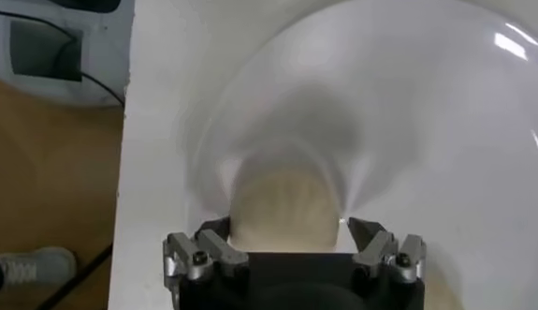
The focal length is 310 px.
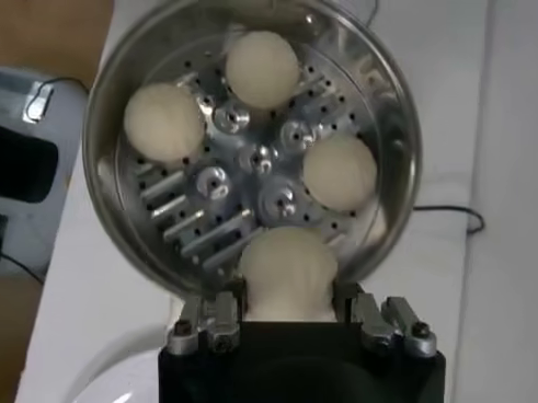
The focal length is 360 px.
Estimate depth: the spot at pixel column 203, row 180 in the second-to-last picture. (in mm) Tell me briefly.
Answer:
Roughly 224 mm from the viewpoint.
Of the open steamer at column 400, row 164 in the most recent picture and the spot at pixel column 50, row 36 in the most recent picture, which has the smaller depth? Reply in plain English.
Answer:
Closer: the open steamer at column 400, row 164 in the most recent picture
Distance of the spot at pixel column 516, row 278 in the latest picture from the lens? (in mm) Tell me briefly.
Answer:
Depth: 457 mm.
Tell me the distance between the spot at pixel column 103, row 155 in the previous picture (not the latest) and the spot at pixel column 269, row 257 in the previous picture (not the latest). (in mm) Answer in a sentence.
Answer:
That's roughly 1023 mm.
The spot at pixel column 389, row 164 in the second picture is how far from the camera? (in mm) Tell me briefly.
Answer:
Close to 351 mm.
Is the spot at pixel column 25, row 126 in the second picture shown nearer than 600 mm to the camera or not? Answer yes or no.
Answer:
No.
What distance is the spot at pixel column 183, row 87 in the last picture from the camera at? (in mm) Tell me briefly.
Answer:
Approximately 383 mm.
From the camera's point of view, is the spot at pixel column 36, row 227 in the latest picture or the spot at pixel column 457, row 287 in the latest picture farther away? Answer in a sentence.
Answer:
The spot at pixel column 36, row 227 in the latest picture is further away.
